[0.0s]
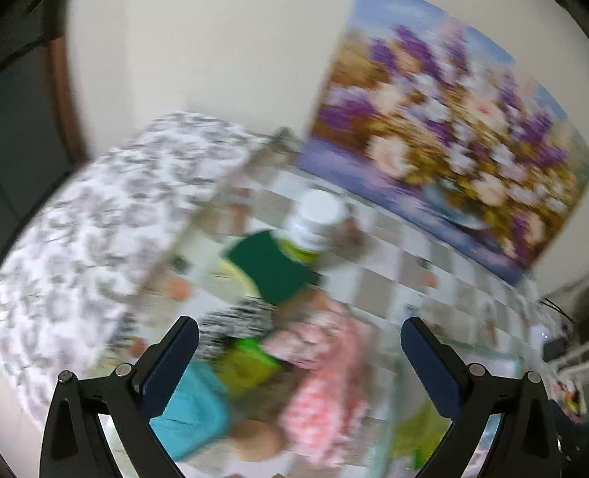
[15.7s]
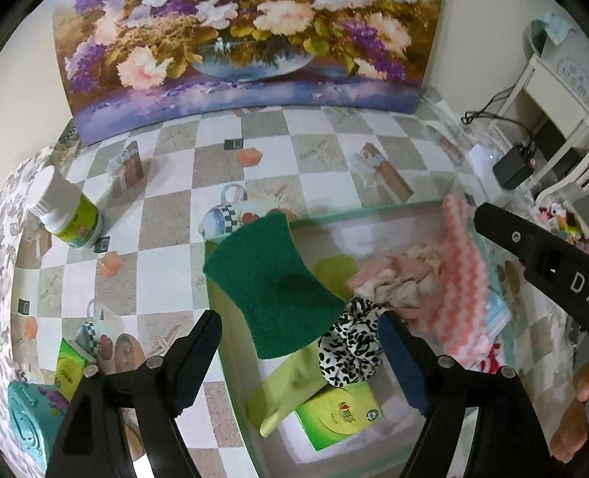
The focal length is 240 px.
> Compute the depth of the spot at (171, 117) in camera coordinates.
30.6 centimeters.
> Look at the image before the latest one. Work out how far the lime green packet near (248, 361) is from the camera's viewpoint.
22.1 centimeters.
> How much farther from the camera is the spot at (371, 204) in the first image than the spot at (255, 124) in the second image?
13.1 centimeters.
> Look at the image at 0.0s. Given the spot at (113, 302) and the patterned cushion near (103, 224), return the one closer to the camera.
The spot at (113, 302).
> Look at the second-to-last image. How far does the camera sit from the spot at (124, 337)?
20.9 centimeters.
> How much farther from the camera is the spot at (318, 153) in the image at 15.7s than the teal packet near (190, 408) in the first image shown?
15.7 centimeters.
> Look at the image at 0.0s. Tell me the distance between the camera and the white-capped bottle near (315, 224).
24.5 centimeters.
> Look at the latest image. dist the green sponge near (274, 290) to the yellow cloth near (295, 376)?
7.3 centimeters.
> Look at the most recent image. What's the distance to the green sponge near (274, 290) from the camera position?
17.0 centimeters.
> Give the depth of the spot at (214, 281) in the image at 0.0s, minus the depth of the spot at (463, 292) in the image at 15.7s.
10.6 centimeters.
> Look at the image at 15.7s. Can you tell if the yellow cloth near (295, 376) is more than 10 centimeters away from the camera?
Yes.
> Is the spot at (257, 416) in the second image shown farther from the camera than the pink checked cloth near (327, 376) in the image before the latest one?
No.
